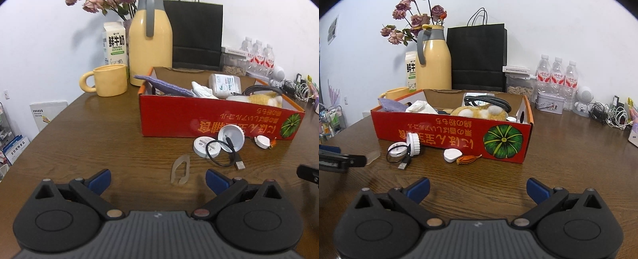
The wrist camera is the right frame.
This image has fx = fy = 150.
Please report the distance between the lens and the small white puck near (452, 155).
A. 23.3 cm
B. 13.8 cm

A. 23.3 cm

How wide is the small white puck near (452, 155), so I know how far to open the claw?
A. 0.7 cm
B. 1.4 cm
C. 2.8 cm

C. 2.8 cm

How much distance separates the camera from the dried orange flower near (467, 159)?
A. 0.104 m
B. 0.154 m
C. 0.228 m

C. 0.228 m

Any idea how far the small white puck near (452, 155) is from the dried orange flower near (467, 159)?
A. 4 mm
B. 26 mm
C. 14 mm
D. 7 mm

B. 26 mm

